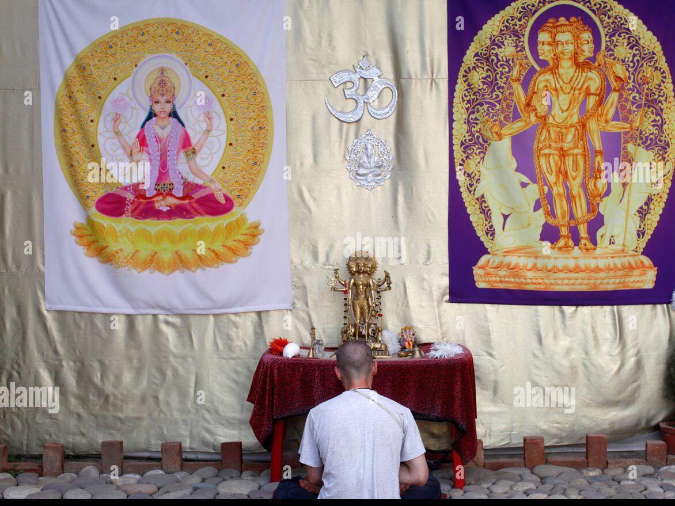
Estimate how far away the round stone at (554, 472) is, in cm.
457.0
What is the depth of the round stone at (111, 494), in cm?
414.8
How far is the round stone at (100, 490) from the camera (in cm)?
428.5
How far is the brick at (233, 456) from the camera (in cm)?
468.8
